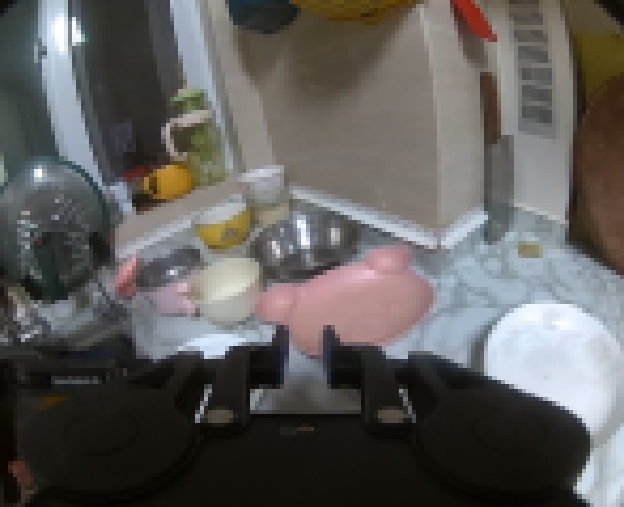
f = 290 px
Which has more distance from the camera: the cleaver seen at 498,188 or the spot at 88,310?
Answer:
The spot at 88,310
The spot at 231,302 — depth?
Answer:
37 centimetres
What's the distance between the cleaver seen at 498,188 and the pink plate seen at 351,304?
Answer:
33 centimetres
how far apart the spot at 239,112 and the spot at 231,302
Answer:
48 centimetres
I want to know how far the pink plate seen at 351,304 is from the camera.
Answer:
39 centimetres
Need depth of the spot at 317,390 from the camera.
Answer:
29 centimetres
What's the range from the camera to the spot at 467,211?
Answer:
41 centimetres
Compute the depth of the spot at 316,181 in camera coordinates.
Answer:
59 centimetres
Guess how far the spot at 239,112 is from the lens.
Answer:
62 centimetres
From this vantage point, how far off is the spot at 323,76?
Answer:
41 centimetres
